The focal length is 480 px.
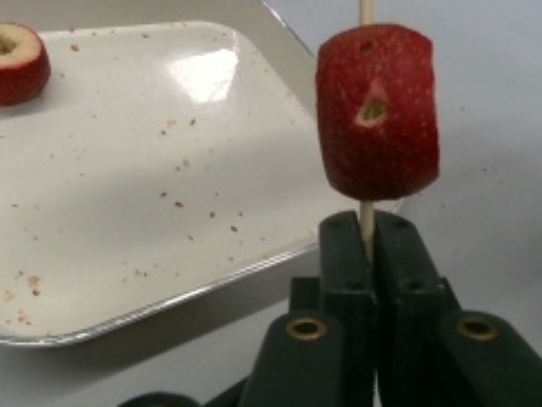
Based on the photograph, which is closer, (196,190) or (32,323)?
(32,323)

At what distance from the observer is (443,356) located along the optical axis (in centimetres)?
6.3

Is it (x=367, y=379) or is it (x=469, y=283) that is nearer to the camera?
(x=367, y=379)

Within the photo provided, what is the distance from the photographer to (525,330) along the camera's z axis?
0.545 feet

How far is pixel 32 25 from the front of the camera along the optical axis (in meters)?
0.20

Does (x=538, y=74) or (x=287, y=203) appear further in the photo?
(x=538, y=74)

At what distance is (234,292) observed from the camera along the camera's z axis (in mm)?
153

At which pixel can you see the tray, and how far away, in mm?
(63, 207), 156 mm

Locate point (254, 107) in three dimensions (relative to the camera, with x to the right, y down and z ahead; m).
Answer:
(-0.006, -0.040, 0.207)

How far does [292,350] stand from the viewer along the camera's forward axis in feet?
0.21

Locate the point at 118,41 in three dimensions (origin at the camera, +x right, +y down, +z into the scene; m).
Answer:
(-0.064, -0.069, 0.216)

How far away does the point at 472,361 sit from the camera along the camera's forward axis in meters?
0.06

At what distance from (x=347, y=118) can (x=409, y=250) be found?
2.7cm

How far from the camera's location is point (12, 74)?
0.17 meters

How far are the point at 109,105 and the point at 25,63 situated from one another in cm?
3.0

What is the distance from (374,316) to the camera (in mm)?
75

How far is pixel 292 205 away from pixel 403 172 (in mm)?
103

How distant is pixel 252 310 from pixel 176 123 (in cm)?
8.1
